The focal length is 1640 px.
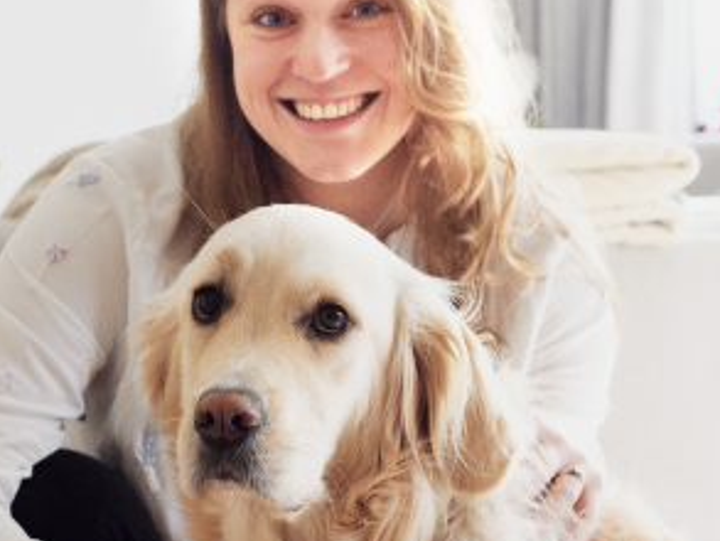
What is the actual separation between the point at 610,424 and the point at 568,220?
858mm

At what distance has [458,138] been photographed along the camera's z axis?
1.60 meters

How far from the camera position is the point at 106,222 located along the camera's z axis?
1618 millimetres

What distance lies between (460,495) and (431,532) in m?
0.04

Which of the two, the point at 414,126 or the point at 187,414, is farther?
the point at 414,126

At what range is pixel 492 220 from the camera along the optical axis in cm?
158

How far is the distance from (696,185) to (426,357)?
2.39 metres

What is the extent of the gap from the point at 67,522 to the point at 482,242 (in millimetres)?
475

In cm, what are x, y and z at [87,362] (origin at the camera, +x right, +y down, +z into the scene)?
(-27, 9, 161)

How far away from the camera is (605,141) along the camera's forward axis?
233 centimetres

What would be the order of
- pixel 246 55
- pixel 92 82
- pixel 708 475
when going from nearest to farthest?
pixel 246 55 → pixel 708 475 → pixel 92 82

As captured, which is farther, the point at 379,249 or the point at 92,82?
the point at 92,82

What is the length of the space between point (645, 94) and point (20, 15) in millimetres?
2471

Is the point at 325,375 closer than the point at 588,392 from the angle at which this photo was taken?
Yes

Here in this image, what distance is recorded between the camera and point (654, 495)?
2.49m

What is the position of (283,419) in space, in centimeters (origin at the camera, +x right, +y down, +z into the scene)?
(-5, 11, 116)

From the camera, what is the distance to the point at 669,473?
2.49 m

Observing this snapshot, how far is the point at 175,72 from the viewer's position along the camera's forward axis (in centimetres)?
656

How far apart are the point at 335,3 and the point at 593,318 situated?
0.42 metres

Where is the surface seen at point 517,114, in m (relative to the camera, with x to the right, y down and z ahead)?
(0.16, -0.16, 1.69)

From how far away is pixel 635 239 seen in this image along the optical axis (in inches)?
95.0

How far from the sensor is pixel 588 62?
6630 mm

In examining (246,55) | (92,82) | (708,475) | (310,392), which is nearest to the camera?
(310,392)
